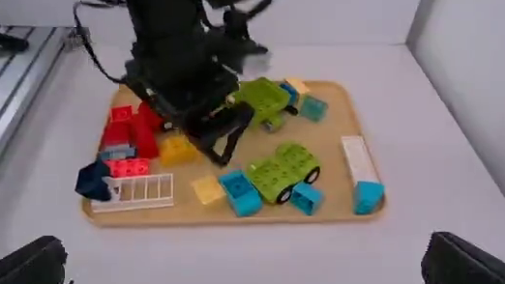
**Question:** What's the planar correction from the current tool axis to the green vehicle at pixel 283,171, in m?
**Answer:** It's 0.049 meters right and 0.203 meters down.

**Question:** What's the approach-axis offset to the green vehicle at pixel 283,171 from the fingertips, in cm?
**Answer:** 33.8 centimeters or so.

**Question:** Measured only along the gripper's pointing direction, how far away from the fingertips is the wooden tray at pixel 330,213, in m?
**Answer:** Estimated 0.298 meters.

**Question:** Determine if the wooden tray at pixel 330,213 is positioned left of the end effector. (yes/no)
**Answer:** No.

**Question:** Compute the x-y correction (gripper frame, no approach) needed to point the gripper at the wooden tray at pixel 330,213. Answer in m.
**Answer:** Move the gripper 0.104 meters right and 0.239 meters down.

